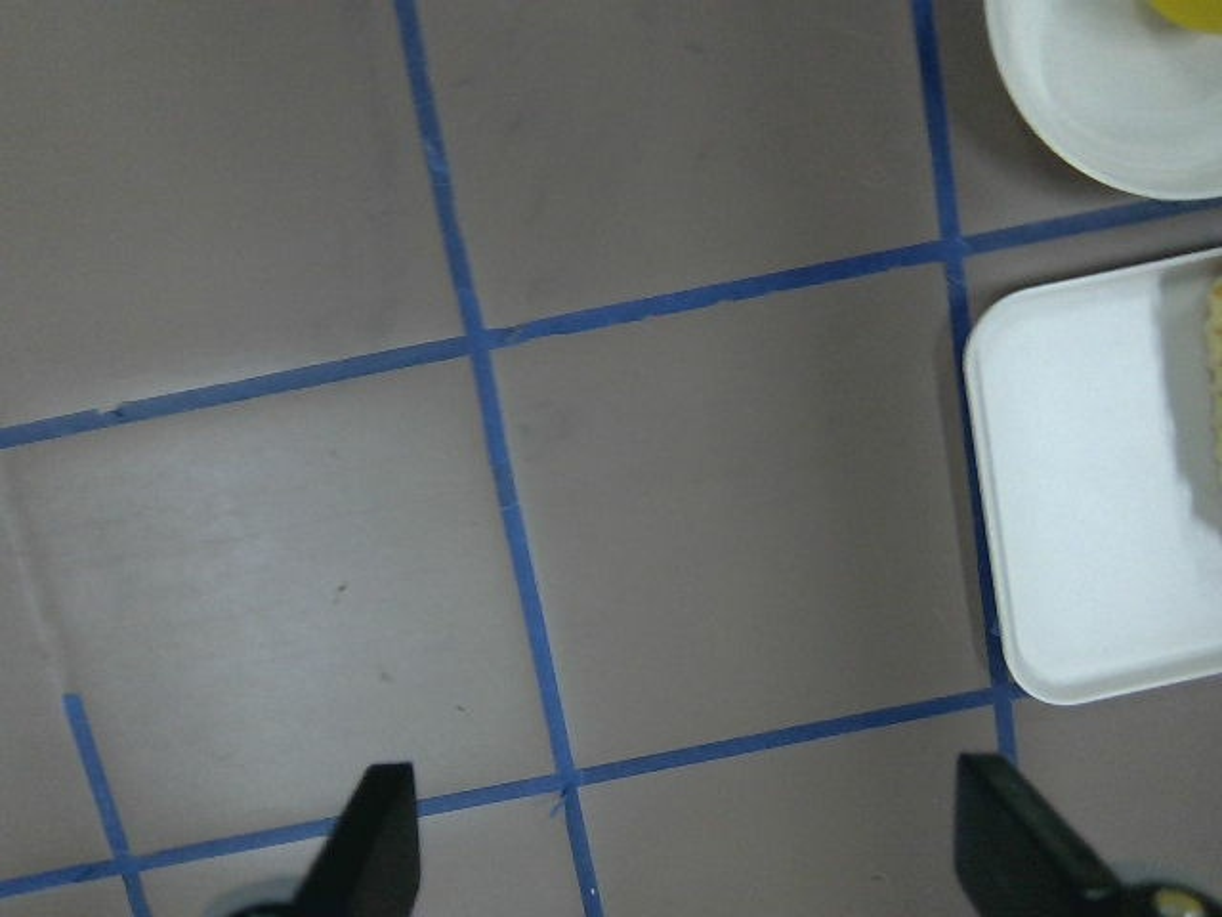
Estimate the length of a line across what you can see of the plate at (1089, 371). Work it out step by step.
True span: about 22.3 cm
Edges: (1093, 277), (1093, 698)
Apparent span = 698 - 277 = 421 px
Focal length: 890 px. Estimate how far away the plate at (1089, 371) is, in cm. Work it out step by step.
Distance from the camera = focal length * true span / apparent span = 890 * 22.3 / 421 = 47.1 cm
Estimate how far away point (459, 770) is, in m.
0.48
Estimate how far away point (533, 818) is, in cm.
48.6
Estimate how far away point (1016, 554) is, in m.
0.46
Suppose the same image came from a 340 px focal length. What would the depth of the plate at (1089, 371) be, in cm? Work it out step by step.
Distance from the camera = focal length * true span / apparent span = 340 * 22.3 / 421 = 18.0 cm
